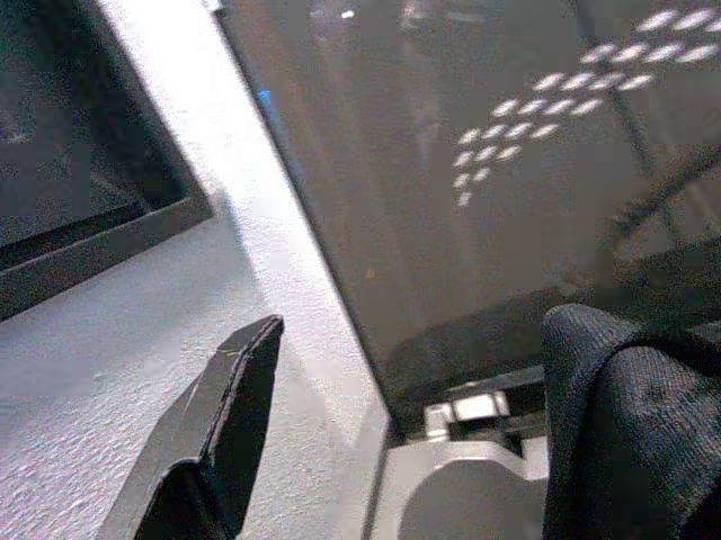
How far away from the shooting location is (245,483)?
79 mm

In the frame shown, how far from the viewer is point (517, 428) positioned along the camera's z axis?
0.242m

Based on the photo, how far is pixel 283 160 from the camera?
0.241 metres

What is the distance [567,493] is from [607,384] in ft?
0.071

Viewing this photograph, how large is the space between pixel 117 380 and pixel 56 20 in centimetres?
28.7

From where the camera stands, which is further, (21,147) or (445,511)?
(21,147)

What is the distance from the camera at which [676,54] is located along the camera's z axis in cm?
18.9

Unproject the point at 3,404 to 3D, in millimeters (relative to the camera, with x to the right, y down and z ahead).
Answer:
(-195, 77, 246)

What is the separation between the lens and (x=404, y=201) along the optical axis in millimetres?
234

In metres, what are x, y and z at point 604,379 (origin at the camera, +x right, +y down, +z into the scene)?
(0.040, 0.019, 0.074)

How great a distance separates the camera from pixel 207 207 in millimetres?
412

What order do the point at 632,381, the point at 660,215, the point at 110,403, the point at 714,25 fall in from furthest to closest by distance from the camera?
the point at 110,403 > the point at 660,215 > the point at 714,25 > the point at 632,381

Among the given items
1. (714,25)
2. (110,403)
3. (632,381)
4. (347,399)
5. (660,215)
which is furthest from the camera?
(347,399)

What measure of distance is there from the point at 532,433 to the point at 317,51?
0.226m

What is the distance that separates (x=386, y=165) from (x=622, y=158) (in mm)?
110

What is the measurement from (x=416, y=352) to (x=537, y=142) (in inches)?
5.06

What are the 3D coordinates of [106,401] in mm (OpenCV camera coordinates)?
(-165, 89, 291)

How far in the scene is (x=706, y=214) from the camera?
0.209 m

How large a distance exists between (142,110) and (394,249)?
0.269 m

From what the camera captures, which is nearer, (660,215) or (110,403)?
(660,215)

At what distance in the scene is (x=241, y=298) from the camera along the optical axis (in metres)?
0.434

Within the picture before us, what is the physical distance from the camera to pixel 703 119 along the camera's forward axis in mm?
196
